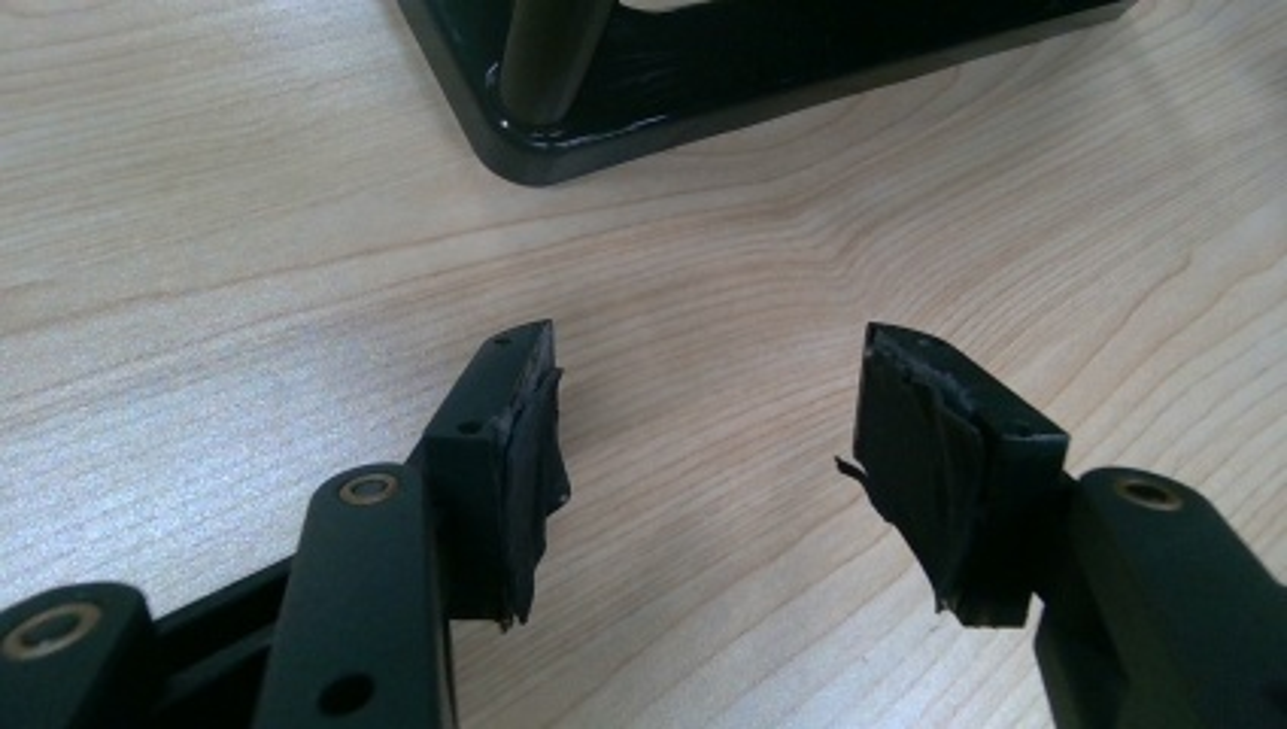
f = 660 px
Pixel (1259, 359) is 0.000 m above the table.
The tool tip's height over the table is 0.026 m.
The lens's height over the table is 0.122 m.
